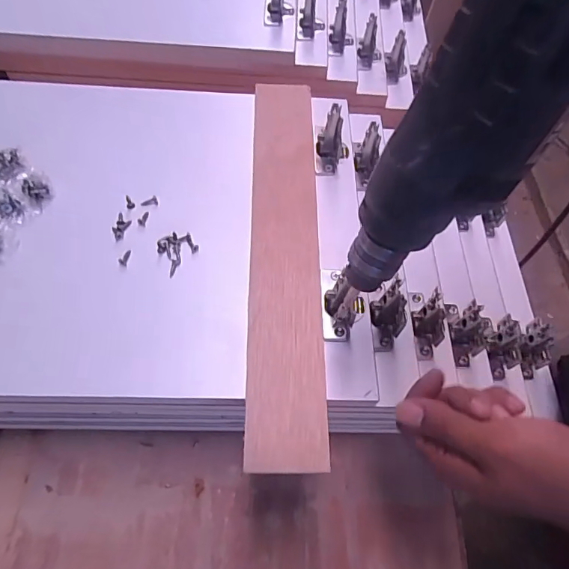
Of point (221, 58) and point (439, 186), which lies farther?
point (221, 58)

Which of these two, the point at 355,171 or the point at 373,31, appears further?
the point at 373,31

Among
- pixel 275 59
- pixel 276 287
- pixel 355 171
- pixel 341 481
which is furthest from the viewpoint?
pixel 275 59

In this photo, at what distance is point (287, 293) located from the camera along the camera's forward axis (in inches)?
14.17

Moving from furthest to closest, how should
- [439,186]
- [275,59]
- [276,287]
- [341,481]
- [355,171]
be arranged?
1. [275,59]
2. [355,171]
3. [341,481]
4. [276,287]
5. [439,186]

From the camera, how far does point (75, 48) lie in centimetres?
52.7

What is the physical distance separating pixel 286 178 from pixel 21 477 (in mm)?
364

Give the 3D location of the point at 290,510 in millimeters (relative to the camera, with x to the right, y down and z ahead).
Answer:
(5, 204, 393)

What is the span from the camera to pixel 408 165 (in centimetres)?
20.5

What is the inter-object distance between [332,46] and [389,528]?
57.5 cm

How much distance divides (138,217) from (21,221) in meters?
0.10

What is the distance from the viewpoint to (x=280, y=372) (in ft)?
1.07

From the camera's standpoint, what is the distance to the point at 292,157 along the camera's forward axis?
0.43 metres

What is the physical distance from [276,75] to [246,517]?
49.1cm

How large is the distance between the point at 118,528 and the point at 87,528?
0.088 feet

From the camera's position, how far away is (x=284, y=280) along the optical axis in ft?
1.19

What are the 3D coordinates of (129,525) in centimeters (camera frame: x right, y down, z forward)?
(-13.6, 21.1, 38.2)

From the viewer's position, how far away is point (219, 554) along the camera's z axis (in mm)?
375

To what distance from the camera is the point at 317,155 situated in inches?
17.32

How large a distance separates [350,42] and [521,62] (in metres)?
0.50

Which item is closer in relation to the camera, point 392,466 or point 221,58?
point 392,466

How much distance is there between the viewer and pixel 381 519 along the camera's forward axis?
0.39m

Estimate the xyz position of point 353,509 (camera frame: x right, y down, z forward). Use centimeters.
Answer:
(6.2, 20.4, 39.5)
